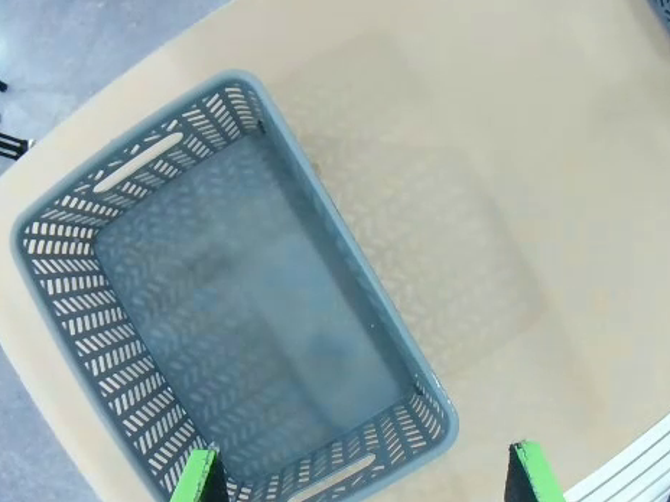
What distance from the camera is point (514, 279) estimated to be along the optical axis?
1.519ft

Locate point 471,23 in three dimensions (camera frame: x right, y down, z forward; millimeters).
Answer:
(130, -223, 464)

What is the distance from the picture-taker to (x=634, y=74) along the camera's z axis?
462mm

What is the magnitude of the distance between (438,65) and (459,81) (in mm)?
25

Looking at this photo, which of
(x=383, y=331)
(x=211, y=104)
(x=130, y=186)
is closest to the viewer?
(x=211, y=104)

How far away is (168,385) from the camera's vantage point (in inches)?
18.12

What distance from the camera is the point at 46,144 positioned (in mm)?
471

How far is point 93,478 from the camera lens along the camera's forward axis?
470 mm

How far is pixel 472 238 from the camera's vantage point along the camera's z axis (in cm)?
46.4

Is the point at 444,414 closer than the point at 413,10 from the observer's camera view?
Yes

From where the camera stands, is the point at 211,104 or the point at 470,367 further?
the point at 470,367

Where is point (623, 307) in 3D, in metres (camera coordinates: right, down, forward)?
(0.285, 0.053, 0.461)

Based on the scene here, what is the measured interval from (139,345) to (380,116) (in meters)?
0.304

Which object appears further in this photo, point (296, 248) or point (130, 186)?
point (296, 248)

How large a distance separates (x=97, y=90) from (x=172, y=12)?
0.308m

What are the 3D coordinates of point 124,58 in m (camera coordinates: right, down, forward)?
(-0.603, -0.560, 1.352)

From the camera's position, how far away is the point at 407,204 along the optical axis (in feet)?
1.525

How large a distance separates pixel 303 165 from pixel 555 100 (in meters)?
0.280

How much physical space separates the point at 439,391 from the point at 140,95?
0.381m

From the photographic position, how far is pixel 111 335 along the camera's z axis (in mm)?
415

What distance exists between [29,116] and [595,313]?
1.550 meters

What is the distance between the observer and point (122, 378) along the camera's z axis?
393 mm

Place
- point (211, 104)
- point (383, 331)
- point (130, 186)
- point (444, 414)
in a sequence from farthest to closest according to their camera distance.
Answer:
point (383, 331), point (130, 186), point (211, 104), point (444, 414)
